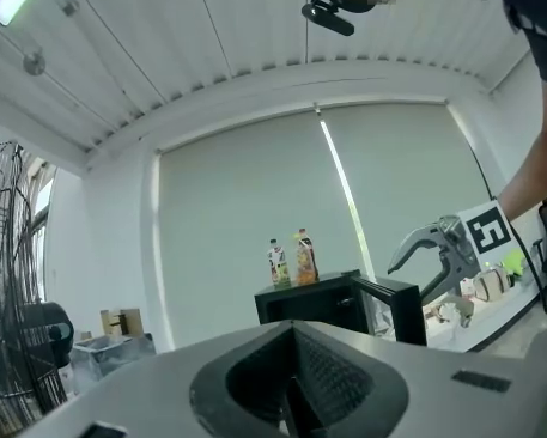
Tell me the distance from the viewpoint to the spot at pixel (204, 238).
152cm
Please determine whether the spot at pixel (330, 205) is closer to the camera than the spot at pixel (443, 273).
no
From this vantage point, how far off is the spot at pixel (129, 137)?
167cm
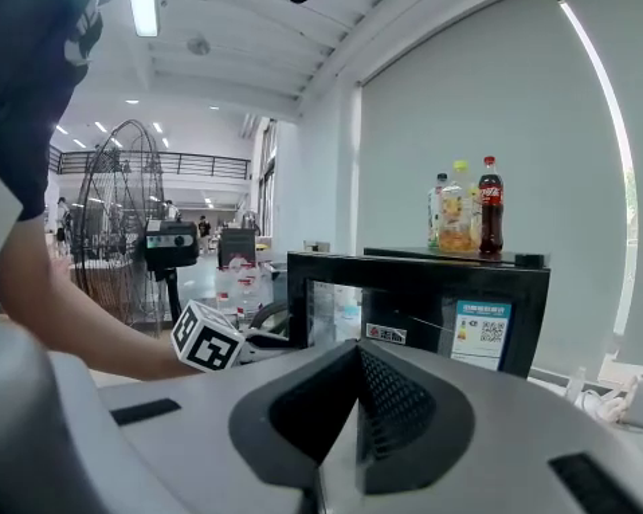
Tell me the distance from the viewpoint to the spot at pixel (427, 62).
92cm
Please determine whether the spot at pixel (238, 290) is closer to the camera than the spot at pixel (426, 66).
no
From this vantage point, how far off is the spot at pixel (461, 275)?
21cm
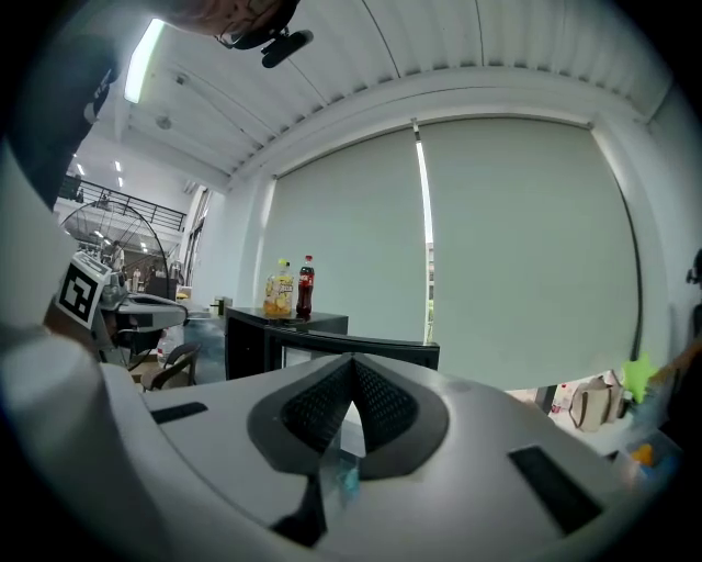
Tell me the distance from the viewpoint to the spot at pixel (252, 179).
185cm
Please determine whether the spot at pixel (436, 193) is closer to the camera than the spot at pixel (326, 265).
yes
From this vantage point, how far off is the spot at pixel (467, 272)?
85cm
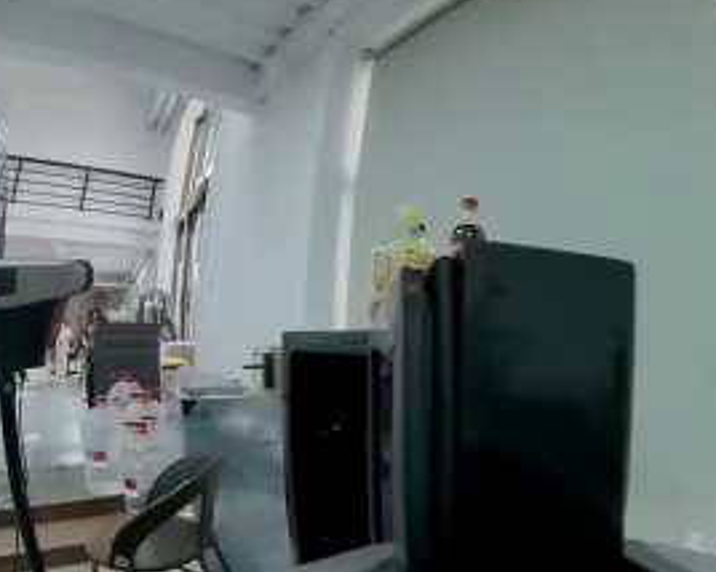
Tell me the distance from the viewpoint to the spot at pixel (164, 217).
718cm
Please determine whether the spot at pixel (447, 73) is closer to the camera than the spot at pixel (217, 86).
yes
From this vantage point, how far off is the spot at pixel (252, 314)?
262cm
